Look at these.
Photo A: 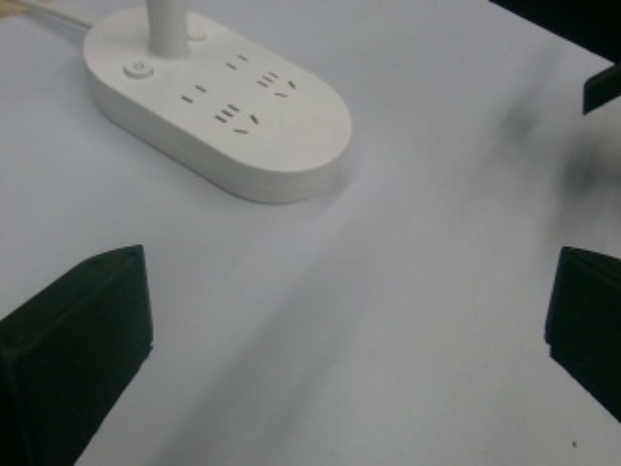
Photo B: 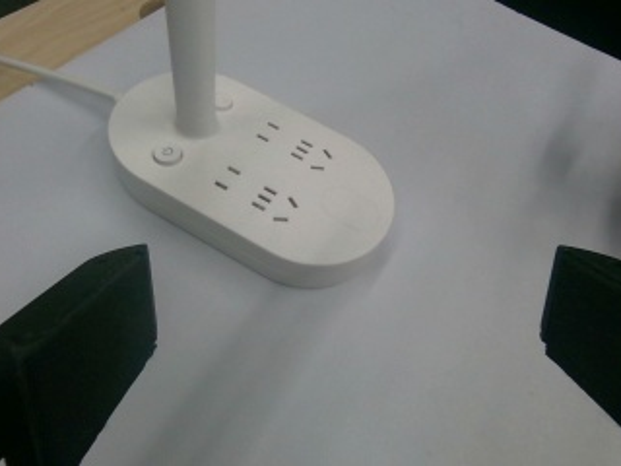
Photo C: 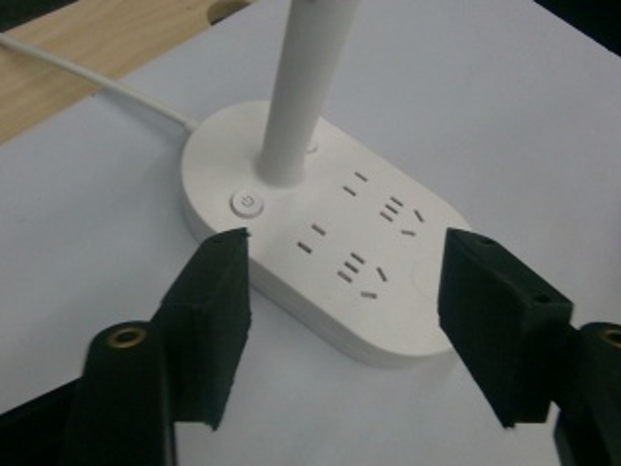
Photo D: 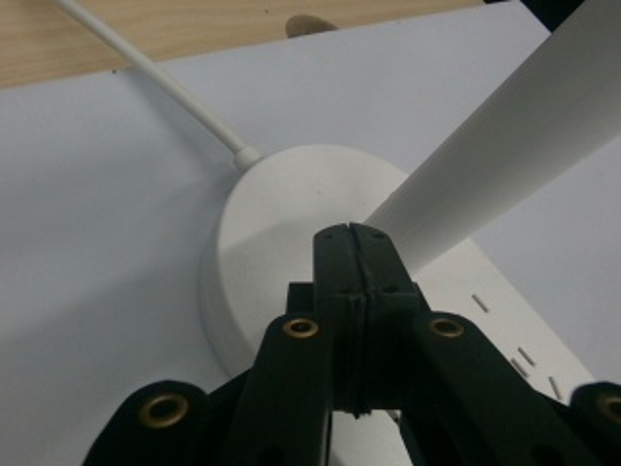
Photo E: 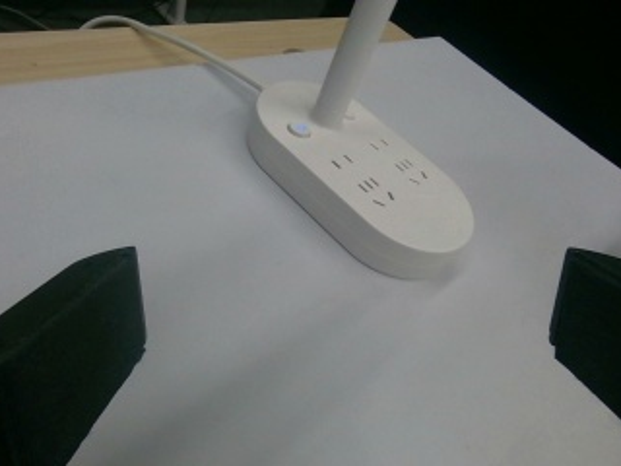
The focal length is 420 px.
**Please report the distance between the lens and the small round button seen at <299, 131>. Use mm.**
282 mm

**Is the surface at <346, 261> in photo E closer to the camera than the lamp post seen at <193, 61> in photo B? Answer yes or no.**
No

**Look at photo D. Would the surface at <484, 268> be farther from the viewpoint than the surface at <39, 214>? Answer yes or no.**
Yes

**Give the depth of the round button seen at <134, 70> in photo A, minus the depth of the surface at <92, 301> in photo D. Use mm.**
117 mm

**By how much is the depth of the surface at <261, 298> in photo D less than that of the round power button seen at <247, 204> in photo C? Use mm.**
88 mm

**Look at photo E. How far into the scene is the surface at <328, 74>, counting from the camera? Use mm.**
277 mm

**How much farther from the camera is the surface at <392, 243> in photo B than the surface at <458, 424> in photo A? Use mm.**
62 mm

